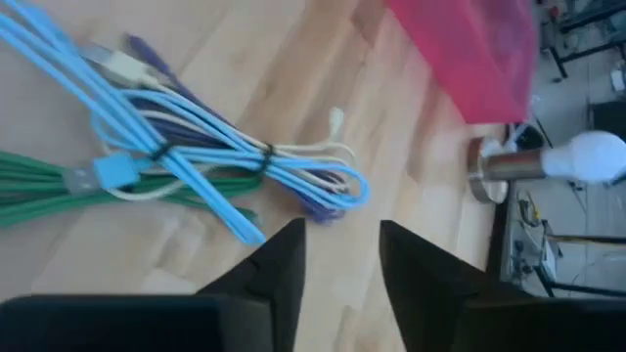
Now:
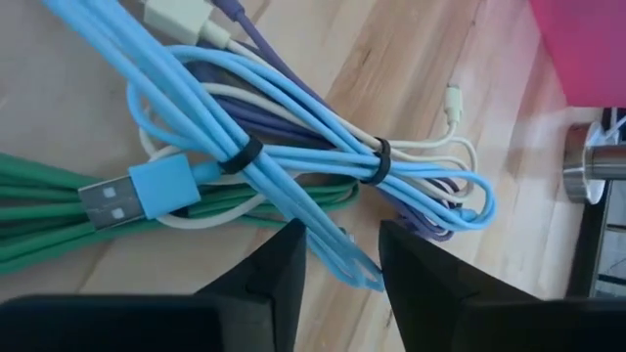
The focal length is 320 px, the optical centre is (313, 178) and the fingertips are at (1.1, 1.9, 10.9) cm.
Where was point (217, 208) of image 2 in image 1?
[151, 188]
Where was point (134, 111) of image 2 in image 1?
[96, 129]
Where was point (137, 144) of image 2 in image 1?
[99, 147]
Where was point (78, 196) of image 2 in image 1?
[61, 175]
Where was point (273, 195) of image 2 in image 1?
[184, 178]
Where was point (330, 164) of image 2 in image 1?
[226, 159]
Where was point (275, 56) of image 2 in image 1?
[190, 93]
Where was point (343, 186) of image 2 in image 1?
[249, 177]
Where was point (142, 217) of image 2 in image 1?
[100, 188]
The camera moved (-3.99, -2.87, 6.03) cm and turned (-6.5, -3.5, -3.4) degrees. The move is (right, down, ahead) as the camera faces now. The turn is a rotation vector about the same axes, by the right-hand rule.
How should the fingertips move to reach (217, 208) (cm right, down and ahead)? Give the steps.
Same point in image 1: (151, 188)
Lens distortion: small
With the camera's turn undone = (151, 188) rotated by (6.5, 3.5, 3.4) degrees = (175, 143)
Disparity in y = 143 − 208 = -65 px
Pixels from centre = 143 − 178 = -35 px
Depth = (focal length × move down − pixels from centre × move ahead) / disparity = (320 × (-2.87) − (-35) × 6.03) / (-65) = (-918.4 − (-211.05)) / (-65) = -707.35 / (-65) = 10.9 cm
Right of the camera = (x − centre x) × depth / focal length = (217 − 313) × 10.9 / 320 = -3.3 cm
Down from the camera = (y − centre y) × depth / focal length = (208 − 178) × 10.9 / 320 = 1.0 cm
From the fingertips = (right, down, depth) − fingertips = (-3.3, 1.0, 10.9) − (1.1, 1.9, 10.9) = (-4.4, -0.9, 0.0) cm
Between the fingers? maybe
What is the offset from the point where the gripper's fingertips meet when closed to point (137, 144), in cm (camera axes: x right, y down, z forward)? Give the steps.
Same point in image 1: (99, 147)
Lens distortion: small
With the camera's turn undone = (99, 147) rotated by (6.5, 3.5, 3.4) degrees = (126, 100)
Disparity in y = 100 − 144 = -44 px
Pixels from centre = 100 − 178 = -78 px
Depth = (focal length × move down − pixels from centre × move ahead) / disparity = (320 × (-2.87) − (-78) × 6.03) / (-44) = (-918.4 − (-470.34)) / (-44) = -448.06 / (-44) = 10.2 cm
Right of the camera = (x − centre x) × depth / focal length = (137 − 313) × 10.2 / 320 = -5.6 cm
Down from the camera = (y − centre y) × depth / focal length = (144 − 178) × 10.2 / 320 = -1.1 cm
From the fingertips = (right, down, depth) − fingertips = (-5.6, -1.1, 10.2) − (1.1, 1.9, 10.9) = (-6.7, -3.0, -0.7) cm
Between the fingers? no
